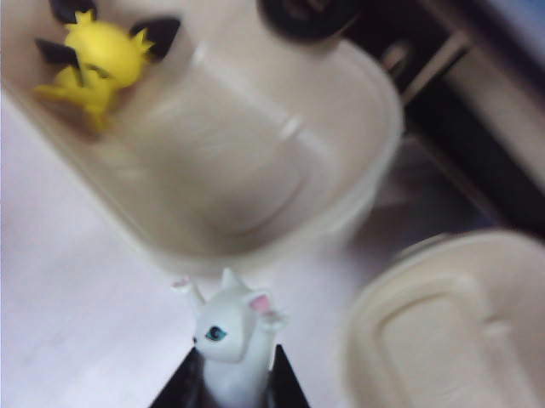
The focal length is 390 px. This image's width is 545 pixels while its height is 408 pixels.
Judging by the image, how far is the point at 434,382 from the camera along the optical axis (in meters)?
0.201

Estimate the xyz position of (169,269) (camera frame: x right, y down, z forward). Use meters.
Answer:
(-0.057, 0.035, 0.204)

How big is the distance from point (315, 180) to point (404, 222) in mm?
54

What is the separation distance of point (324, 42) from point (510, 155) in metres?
0.098

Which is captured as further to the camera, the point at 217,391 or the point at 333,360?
the point at 333,360

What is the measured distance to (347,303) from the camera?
20.6cm

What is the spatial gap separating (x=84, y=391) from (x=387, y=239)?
0.575 ft

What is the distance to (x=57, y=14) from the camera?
18.1cm

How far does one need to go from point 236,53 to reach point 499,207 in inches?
5.87

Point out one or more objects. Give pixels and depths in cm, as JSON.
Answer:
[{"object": "yellow mouse-like doll", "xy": [94, 55], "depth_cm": 18.5}, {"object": "white four-legged doll", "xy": [228, 326], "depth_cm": 9.1}]

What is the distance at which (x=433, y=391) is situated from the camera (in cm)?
20.0

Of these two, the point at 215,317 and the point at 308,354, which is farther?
the point at 308,354

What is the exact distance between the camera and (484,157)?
0.579 feet

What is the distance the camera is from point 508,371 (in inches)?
7.87

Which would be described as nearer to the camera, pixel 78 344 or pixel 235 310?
pixel 235 310

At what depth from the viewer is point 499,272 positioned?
0.590ft

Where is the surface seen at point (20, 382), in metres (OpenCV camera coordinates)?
(-0.130, 0.091, 0.195)

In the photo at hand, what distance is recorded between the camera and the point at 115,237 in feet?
0.678
